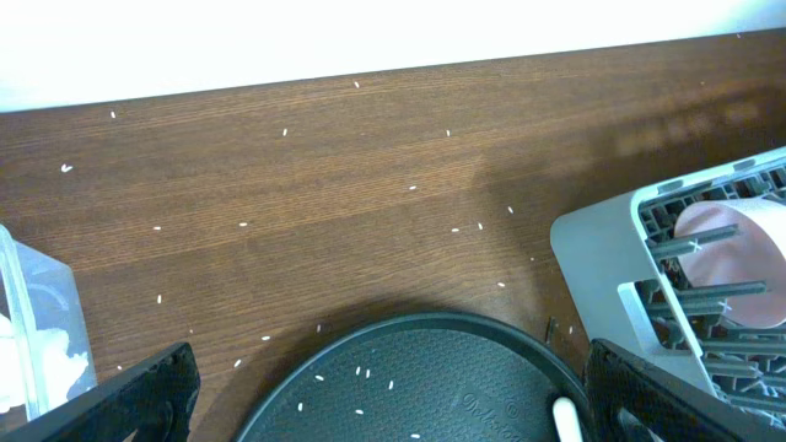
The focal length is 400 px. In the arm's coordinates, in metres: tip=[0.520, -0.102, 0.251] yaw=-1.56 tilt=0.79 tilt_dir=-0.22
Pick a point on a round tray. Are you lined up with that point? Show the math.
Round tray: pixel (467, 367)
Spot straight below the gripper: (326, 353)
Error right in the image ~ 0.126 m
Error up in the image ~ -0.011 m
Image right, in the arm's axes = (cos(yaw), sin(yaw)) = (cos(-1.56), sin(-1.56)) = (0.011, -1.000)
Image up, in the arm's axes = (-sin(yaw), cos(yaw)) = (1.000, 0.011)
Move = error right * image right + error up * image up = 0.126 * (0.011, -1.000) + (-0.011) * (1.000, 0.011) = (-0.010, -0.126) m
New position = tip + move = (0.520, -0.102) + (-0.010, -0.126) = (0.510, -0.228) m
Length of the move = sqrt((-0.010)**2 + (-0.126)**2) = 0.126 m
Lined up (within 0.02 m)? 0.126 >= 0.02, so no
